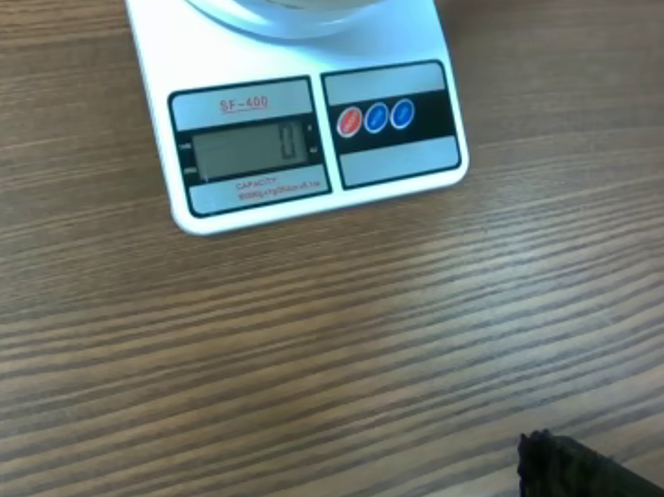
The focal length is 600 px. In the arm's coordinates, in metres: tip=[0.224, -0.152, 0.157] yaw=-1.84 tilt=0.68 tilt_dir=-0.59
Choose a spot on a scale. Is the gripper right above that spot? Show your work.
Scale: pixel (316, 127)
Going straight down, the gripper lands at: (156, 399)
Gap right in the image ≈ 0.066 m
Gap up in the image ≈ 0.123 m
Image right, in the arm's axes = (cos(yaw), sin(yaw)) = (cos(-1.84), sin(-1.84)) = (-0.266, -0.964)
Image up, in the arm's axes = (-sin(yaw), cos(yaw)) = (0.964, -0.266)
Move = gap right * image right + gap up * image up = 0.066 * (-0.266, -0.964) + 0.123 * (0.964, -0.266) = (0.101, -0.096) m
Target = tip + move = (0.224, -0.152) + (0.101, -0.096) = (0.325, -0.248) m
Distance to move = sqrt(0.101^2 + (-0.096)^2) = 0.139 m
Lined up (within 0.02 m)? 0.139 >= 0.02, so no
